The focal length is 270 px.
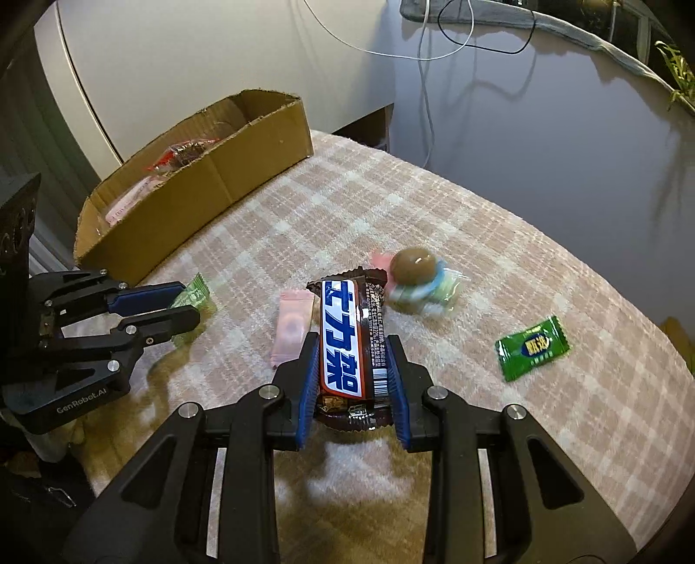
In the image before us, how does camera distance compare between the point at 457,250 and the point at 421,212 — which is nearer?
the point at 457,250

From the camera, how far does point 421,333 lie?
14.2cm

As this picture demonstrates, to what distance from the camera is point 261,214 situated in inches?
8.35

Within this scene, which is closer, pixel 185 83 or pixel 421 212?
pixel 421 212

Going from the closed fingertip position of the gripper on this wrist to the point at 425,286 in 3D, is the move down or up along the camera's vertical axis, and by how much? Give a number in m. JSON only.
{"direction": "up", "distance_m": 0.029}

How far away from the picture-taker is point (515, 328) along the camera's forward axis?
0.134m

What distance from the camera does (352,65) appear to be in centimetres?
44.7

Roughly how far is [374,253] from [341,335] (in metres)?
0.080

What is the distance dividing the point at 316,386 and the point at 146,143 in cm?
40.6

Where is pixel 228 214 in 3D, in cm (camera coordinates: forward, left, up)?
(22.1, 10.9, 5.4)

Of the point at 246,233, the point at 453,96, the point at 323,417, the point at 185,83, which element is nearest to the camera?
the point at 323,417

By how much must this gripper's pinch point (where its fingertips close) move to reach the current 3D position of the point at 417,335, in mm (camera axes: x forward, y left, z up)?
(12, -37, 3)

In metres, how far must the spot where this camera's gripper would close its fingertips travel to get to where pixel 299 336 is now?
0.033

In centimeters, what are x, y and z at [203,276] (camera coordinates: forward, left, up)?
(18.4, 11.2, -0.2)

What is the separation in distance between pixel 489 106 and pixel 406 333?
1.844 feet

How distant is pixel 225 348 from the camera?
0.494 ft

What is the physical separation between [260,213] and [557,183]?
1.938ft

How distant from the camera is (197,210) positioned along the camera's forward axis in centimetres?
19.9

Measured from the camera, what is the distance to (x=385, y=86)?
550 millimetres

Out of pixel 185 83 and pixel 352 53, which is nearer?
pixel 185 83

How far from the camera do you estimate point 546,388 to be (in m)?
0.110

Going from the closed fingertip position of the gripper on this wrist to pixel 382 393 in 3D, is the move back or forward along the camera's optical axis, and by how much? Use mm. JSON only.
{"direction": "back", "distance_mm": 31}

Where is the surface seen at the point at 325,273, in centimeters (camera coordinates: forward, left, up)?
(17.2, 1.5, 0.0)

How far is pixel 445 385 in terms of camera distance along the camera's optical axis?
124mm

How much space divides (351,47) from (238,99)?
0.311 m

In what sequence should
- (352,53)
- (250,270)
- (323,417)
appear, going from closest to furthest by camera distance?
1. (323,417)
2. (250,270)
3. (352,53)
